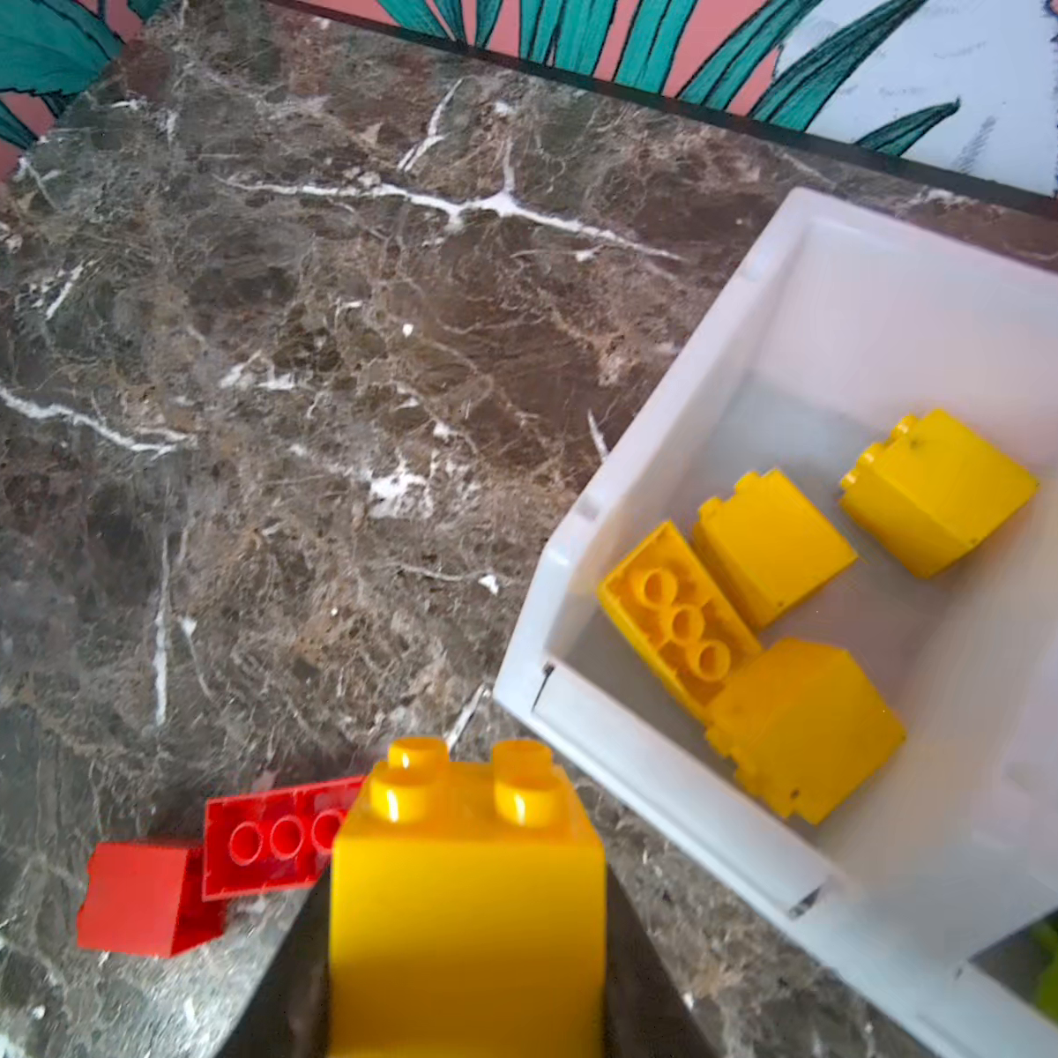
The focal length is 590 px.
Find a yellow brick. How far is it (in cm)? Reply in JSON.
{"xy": [467, 872], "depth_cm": 7.0}
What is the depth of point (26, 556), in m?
0.307
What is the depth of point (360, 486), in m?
0.281
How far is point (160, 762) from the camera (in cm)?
25.7
